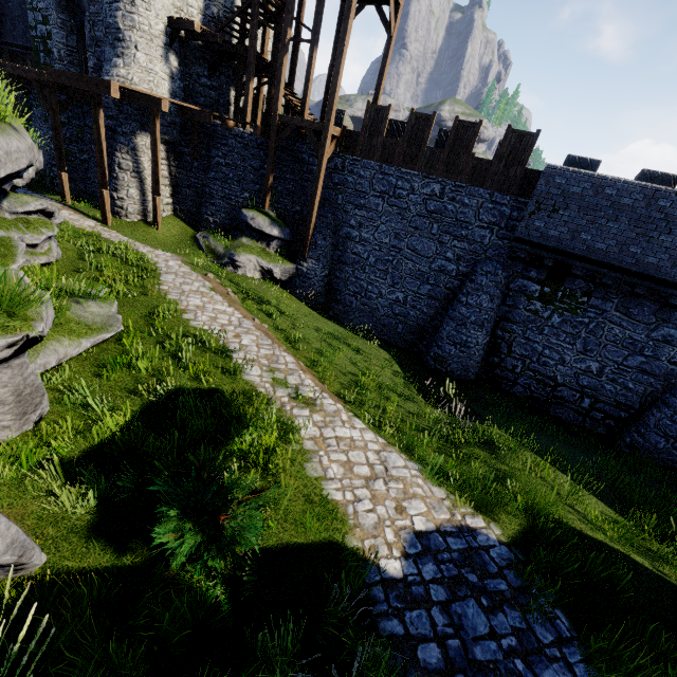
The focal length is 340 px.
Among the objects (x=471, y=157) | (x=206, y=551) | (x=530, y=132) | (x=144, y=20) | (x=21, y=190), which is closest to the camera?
(x=206, y=551)

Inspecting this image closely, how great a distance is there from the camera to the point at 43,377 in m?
6.23

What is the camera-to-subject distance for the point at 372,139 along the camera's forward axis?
15.1 metres

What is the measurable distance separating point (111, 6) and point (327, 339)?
60.6 feet

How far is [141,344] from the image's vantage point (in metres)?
8.15

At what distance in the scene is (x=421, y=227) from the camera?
15.2 meters

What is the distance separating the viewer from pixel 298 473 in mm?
5957

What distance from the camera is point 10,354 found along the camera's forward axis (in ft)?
14.4

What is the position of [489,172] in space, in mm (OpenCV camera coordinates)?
(5900, -6480, 13250)

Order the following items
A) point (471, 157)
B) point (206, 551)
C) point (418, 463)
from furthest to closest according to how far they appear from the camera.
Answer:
point (471, 157) > point (418, 463) > point (206, 551)

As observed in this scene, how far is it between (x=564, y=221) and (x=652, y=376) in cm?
663

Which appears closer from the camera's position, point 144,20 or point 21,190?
point 144,20

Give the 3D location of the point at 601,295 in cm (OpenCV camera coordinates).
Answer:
(971, -158, 1250)

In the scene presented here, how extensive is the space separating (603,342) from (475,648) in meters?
12.8

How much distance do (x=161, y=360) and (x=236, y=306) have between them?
438 cm

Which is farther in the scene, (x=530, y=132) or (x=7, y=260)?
(x=530, y=132)

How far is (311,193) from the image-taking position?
17.5 metres

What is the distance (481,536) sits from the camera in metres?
5.77

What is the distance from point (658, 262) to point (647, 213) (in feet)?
5.51

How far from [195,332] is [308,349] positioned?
402 cm

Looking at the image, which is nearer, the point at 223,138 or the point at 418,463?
the point at 418,463

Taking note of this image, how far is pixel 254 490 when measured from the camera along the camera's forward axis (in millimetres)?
5441

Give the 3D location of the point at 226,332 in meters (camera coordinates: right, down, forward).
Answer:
(-3.17, -0.17, 9.60)
